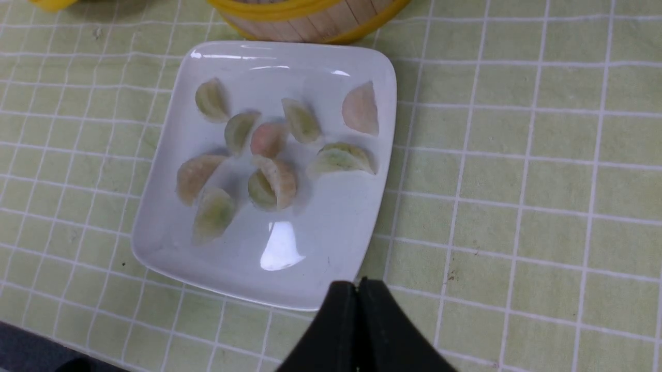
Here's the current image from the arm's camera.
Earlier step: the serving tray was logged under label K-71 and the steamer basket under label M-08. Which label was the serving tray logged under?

K-71

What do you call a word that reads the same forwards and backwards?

A word that reads the same in both directions is called a palindrome.

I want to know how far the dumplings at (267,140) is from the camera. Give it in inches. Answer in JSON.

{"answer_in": 16.8}

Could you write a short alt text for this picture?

A white plate of green and pinkish dumpling-like pieces sits on a green checked tablecloth, with a dark gripper at the bottom edge.

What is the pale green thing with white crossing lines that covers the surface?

It looks like a checked tablecloth.

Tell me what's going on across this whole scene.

A white, rounded-corner plate holding several green and pinkish dumpling-like pieces rests on a pale green cloth with a white grid pattern. Part of a round, wooden-looking container with yellow edging shows at the top, and a dark gripper reaches in from the bottom.

